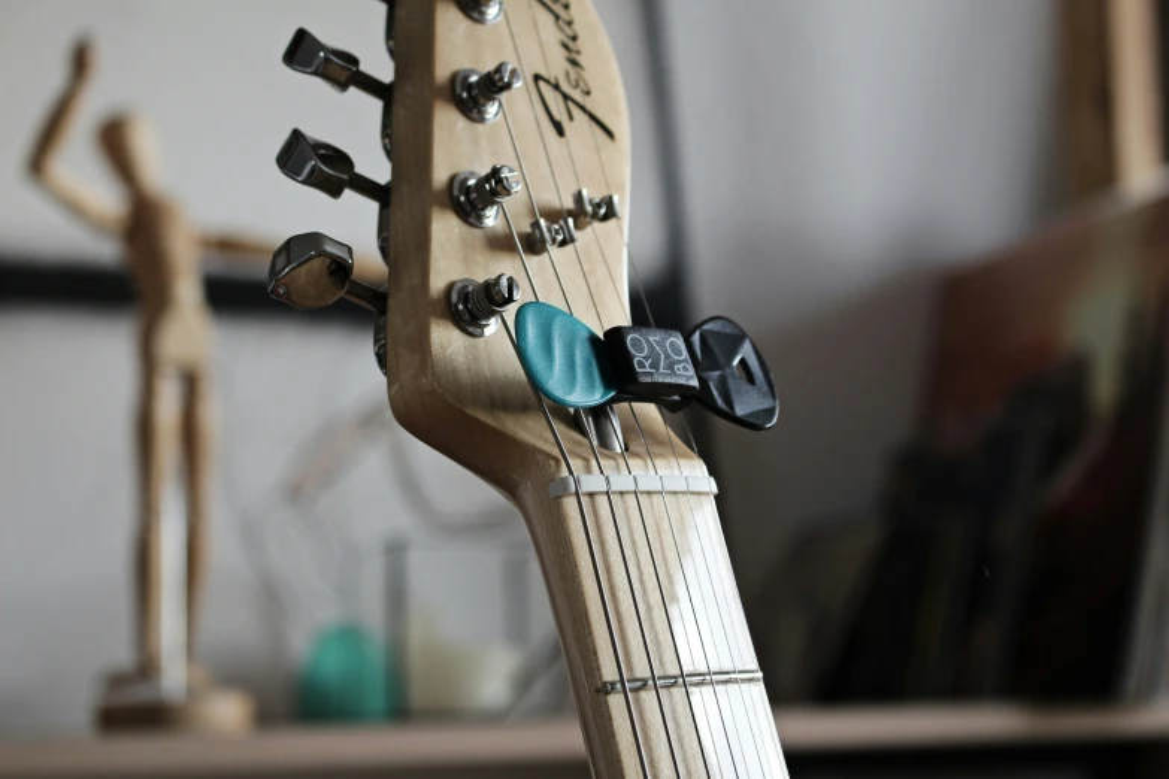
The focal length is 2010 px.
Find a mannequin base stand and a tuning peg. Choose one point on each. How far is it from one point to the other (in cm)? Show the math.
Mannequin base stand: pixel (173, 709), depth ≈ 95.3 cm
Tuning peg: pixel (318, 275), depth ≈ 52.2 cm
Offset across the image ≈ 22.0 cm
Depth offset = 95.3 - 52.2 = 43.1 cm
Total distance = √(offset across the image² + depth offset²) = √(22.0² + 43.1²) = 48.4 cm
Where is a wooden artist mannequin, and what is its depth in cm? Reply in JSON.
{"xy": [161, 357], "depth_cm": 100.6}
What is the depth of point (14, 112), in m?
1.110
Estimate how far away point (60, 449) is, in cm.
109.2
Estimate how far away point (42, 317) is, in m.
1.109
